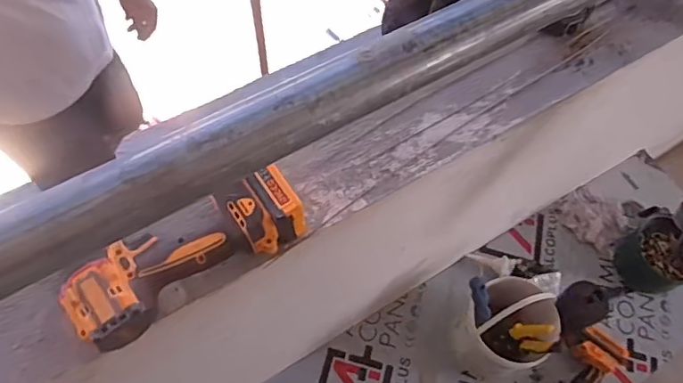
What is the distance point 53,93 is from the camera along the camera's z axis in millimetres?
997

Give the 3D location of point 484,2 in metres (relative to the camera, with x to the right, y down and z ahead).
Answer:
(0.108, -0.143, 0.404)

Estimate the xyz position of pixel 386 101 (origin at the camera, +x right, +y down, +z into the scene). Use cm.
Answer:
(3.2, -6.5, 38.5)

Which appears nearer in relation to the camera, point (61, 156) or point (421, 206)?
point (421, 206)

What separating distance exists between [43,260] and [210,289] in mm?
257

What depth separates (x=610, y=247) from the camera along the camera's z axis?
1.298 meters

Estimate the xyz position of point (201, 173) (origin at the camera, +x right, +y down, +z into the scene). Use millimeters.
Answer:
(-89, -12, 341)

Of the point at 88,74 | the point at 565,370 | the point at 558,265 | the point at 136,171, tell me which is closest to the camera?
the point at 136,171

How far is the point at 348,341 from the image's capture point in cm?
118.3

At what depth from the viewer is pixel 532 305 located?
1.040m

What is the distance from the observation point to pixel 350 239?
110.7 cm

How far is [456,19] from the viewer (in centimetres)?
39.6

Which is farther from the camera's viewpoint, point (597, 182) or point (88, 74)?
point (597, 182)

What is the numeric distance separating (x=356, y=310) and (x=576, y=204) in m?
0.636

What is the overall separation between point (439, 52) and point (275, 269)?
82.0 cm

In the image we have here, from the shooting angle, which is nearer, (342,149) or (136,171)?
(136,171)

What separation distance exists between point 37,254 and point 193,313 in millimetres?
809

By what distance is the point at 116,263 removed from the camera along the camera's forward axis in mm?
518

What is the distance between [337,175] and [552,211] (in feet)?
2.950

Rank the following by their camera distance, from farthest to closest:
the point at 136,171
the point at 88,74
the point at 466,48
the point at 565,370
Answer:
1. the point at 565,370
2. the point at 88,74
3. the point at 466,48
4. the point at 136,171

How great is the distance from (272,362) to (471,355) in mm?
434

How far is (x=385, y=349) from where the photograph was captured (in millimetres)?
1176

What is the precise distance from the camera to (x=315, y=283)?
1.142m
